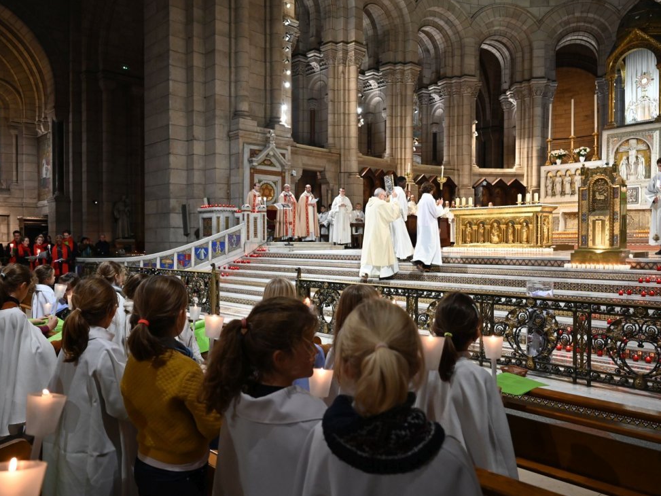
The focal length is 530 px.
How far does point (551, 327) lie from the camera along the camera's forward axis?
5482 millimetres

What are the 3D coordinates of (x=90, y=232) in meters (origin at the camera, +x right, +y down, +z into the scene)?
(-10.41, -0.69, 22.53)

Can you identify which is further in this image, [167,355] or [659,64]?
[659,64]

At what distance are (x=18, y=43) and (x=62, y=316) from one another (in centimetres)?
2410

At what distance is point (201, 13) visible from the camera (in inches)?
665

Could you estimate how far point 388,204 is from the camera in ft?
34.4

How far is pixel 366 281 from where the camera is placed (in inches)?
331

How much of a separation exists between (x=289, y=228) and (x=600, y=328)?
461 inches

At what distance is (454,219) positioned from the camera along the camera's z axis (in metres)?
15.3

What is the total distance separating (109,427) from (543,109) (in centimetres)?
2521

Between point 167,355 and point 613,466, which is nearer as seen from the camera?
point 167,355

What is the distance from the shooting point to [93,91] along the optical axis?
74.2 feet

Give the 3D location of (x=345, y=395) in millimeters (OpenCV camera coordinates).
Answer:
(38, 378, 1349)

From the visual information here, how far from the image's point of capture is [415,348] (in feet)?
4.47

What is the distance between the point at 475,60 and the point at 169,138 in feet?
48.2

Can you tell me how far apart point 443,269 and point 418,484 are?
30.5 feet

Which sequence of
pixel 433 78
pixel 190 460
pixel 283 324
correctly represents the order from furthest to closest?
pixel 433 78
pixel 190 460
pixel 283 324

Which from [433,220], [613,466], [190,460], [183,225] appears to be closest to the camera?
[190,460]

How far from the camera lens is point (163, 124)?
16.8 m

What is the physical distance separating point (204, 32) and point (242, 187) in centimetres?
525

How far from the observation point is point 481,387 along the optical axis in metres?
2.23

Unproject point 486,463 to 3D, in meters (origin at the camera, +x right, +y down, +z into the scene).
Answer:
(0.66, 0.91, 2.23)
